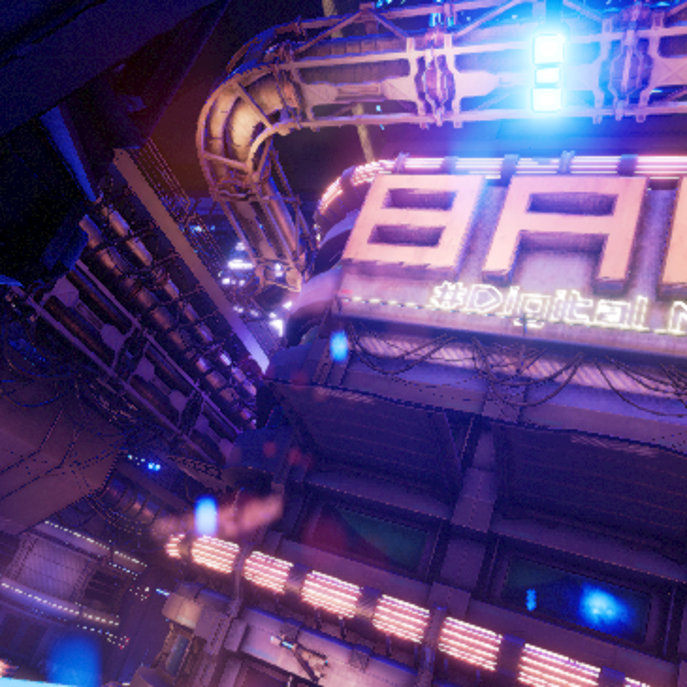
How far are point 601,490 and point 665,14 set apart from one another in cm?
1151

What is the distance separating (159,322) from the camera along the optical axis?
2430cm

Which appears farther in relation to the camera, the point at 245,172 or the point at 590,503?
the point at 245,172

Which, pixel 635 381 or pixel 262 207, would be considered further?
pixel 262 207

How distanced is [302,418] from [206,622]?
587 centimetres

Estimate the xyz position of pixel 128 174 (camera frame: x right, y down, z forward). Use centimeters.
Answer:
(-681, -519, 1909)

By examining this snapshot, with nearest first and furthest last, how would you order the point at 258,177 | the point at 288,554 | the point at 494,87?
the point at 288,554, the point at 494,87, the point at 258,177

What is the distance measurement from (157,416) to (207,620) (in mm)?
11619

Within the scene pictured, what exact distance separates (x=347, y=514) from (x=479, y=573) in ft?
12.4

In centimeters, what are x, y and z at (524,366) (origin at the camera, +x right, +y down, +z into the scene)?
(463, 71, 1639)

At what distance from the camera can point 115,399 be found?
77.6ft

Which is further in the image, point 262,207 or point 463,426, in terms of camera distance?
point 262,207

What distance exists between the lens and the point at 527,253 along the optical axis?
57.0 feet

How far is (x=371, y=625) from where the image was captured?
13.2 metres

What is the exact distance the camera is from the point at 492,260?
54.9 ft

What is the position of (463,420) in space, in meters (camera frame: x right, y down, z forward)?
(3.19, 2.20, 16.63)

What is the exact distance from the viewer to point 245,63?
70.2 feet

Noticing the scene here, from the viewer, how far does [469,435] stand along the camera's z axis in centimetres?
1617

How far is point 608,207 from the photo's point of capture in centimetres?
1723

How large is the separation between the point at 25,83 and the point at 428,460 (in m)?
13.5

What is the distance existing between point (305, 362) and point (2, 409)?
12136 mm

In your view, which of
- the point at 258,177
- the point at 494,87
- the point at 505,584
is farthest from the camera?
the point at 258,177

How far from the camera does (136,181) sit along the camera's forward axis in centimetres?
1944
